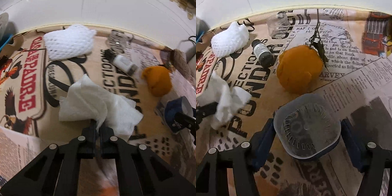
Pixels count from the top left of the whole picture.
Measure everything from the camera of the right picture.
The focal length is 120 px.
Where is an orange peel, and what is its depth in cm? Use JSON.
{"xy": [299, 69], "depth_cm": 14.9}
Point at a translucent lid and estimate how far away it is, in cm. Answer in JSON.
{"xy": [306, 128], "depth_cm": 13.1}
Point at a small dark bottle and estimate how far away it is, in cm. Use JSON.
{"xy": [262, 53], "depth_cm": 18.8}
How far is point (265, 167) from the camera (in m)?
0.122
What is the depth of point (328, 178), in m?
0.110
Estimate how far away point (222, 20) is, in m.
0.283
